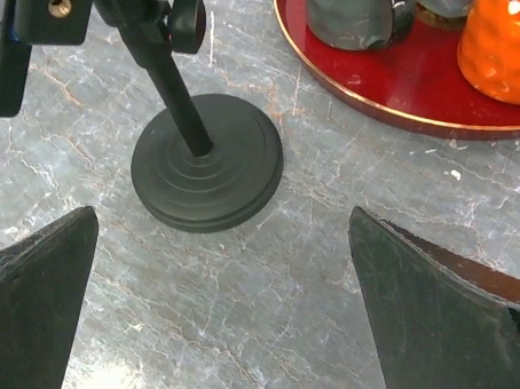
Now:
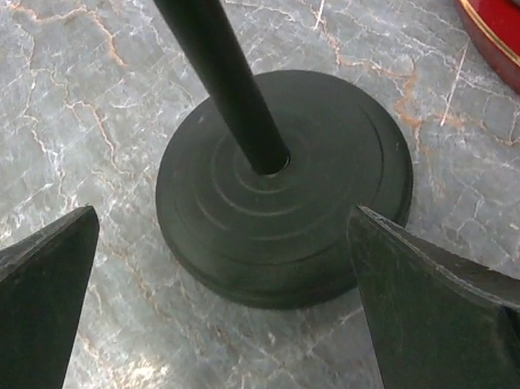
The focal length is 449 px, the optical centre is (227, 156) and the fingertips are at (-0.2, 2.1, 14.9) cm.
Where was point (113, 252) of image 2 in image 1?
[111, 224]
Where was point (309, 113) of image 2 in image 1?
[221, 119]
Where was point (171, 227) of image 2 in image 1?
[149, 197]
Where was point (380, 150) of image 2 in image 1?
[262, 133]
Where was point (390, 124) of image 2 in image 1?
[265, 118]
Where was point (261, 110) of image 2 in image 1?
[199, 122]
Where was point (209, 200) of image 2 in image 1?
[170, 176]
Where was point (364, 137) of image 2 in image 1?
[253, 128]
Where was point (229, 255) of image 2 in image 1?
[189, 204]
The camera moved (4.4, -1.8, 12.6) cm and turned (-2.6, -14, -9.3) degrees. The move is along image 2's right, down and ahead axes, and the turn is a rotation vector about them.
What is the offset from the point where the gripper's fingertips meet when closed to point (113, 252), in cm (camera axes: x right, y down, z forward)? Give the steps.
In image 1: (111, 224)
Lens distortion: small
Without the rotation = (111, 224) rotated by (2.6, 14, 9.3) degrees = (216, 191)
Disparity in x = 216 − 113 = 103 px
Pixels from centre = 216 − 227 = -11 px
Depth = (focal length × move right − pixels from centre × move ahead) ÷ disparity = (449 × 4.4 − (-11) × 12.6) ÷ 103 = (1975.6 − (-138.6)) ÷ 103 = 2114.2 ÷ 103 = 20.5 cm
Right of the camera = (x − centre x) × depth ÷ focal length = (113 − 227) × 20.5 ÷ 449 = -5.2 cm
Down from the camera = (y − centre y) × depth ÷ focal length = (252 − 156) × 20.5 ÷ 449 = 4.4 cm
Offset = (right, down, depth) − fingertips = (-5.2, 4.4, 20.5) − (-0.2, 2.1, 14.9) = (-5.0, 2.3, 5.6) cm
Between the fingers? no
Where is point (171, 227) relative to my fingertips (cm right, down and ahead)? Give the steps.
In image 1: (149, 197)
Lens distortion: small
Without the rotation = (149, 197) rotated by (2.6, 14, 9.3) degrees = (255, 172)
Disparity in x = 255 − 171 = 84 px
Pixels from centre = 255 − 227 = 28 px
Depth = (focal length × move right − pixels from centre × move ahead) ÷ disparity = (449 × 4.4 − 28 × 12.6) ÷ 84 = (1975.6 − 352.8) ÷ 84 = 1622.8 ÷ 84 = 19.3 cm
Right of the camera = (x − centre x) × depth ÷ focal length = (171 − 227) × 19.3 ÷ 449 = -2.4 cm
Down from the camera = (y − centre y) × depth ÷ focal length = (227 − 156) × 19.3 ÷ 449 = 3.1 cm
Offset = (right, down, depth) − fingertips = (-2.4, 3.1, 19.3) − (-0.2, 2.1, 14.9) = (-2.2, 1.0, 4.4) cm
Between the fingers? no
